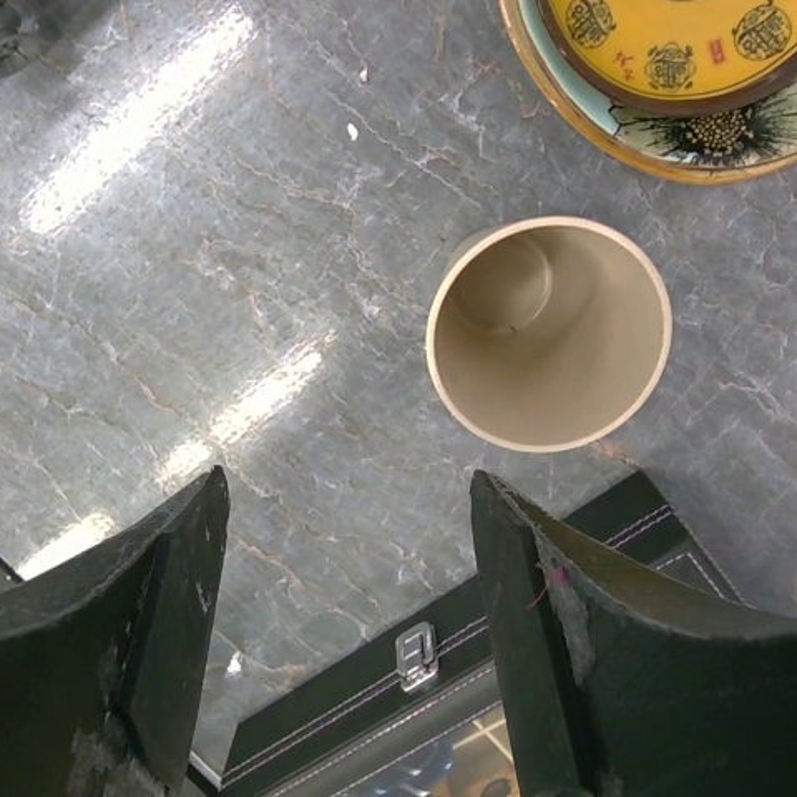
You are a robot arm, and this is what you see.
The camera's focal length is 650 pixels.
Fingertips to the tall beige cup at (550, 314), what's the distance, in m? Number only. 0.238
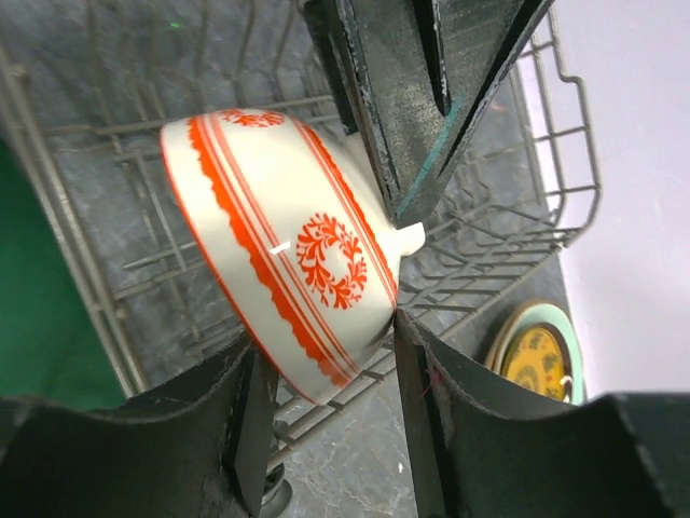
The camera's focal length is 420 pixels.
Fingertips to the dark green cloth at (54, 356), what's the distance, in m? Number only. 0.138
